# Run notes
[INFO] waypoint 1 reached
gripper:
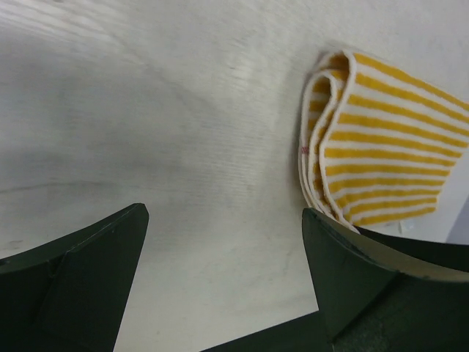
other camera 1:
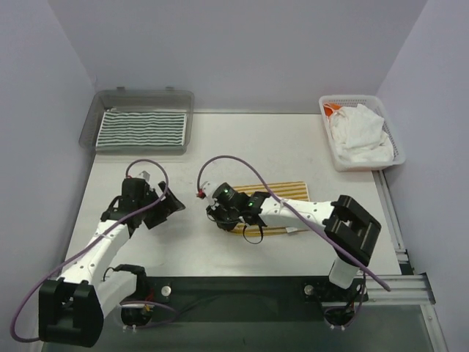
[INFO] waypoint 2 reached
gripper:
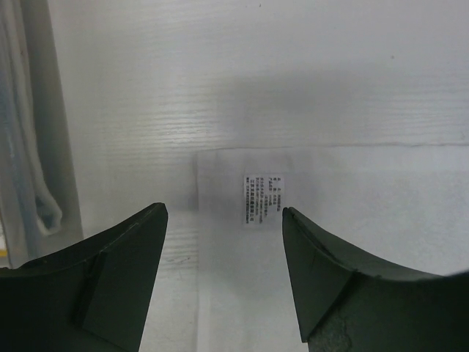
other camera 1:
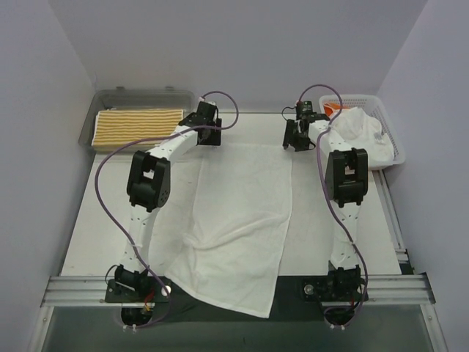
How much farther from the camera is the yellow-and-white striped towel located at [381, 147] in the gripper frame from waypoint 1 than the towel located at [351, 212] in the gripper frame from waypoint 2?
12.0 cm

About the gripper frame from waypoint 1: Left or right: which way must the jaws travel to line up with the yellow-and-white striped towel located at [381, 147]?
right

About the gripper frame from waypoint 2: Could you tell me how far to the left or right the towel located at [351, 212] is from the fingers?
right: 8.2 cm

